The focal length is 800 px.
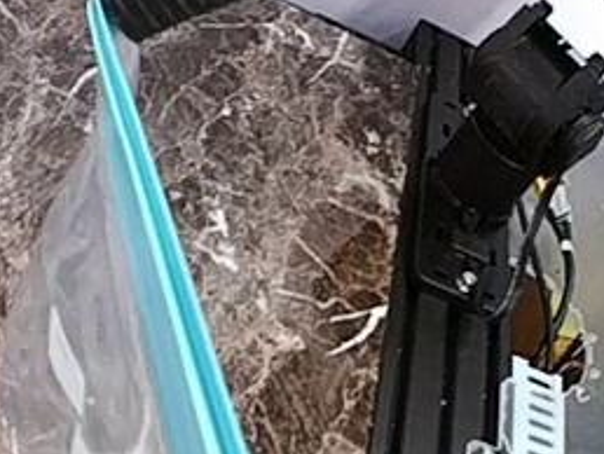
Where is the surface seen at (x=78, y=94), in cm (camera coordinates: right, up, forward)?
(-13.7, 8.3, 47.9)

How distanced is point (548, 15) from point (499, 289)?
17.6 centimetres

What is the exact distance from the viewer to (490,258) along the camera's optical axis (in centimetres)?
51.4

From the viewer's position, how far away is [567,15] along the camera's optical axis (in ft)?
1.442

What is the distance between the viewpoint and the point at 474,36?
28.30 inches

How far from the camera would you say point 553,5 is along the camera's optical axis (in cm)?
44.3

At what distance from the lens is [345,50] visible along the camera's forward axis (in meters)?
0.625

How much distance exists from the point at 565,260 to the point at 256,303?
0.234 meters

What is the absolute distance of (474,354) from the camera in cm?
47.3

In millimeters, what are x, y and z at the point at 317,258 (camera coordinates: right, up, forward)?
(9, -18, 470)

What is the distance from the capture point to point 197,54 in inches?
21.52

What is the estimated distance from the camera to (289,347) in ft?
1.383

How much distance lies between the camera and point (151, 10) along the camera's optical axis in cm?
15.5

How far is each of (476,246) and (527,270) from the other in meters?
0.048

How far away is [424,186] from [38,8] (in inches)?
11.42

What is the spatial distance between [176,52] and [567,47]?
25.8 cm

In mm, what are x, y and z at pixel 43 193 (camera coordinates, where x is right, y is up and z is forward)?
(-140, 20, 421)

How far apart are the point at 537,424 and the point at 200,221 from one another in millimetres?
232
